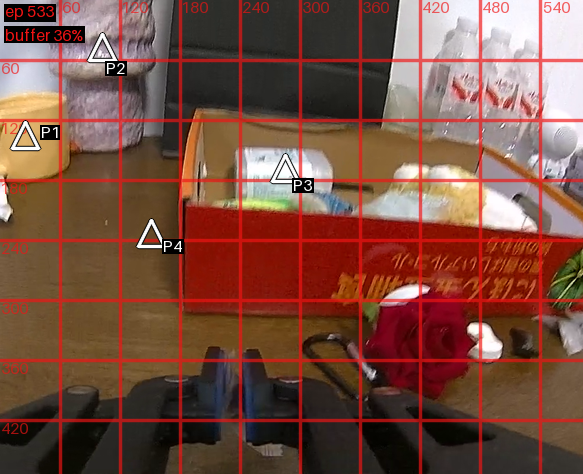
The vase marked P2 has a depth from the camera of 16.7 in.
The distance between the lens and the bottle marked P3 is 14.8 in.
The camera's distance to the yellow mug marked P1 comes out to 14.5 in.
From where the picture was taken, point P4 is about 13.1 in away.
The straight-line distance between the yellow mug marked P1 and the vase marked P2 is 5.2 in.
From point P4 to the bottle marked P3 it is 4.9 in.
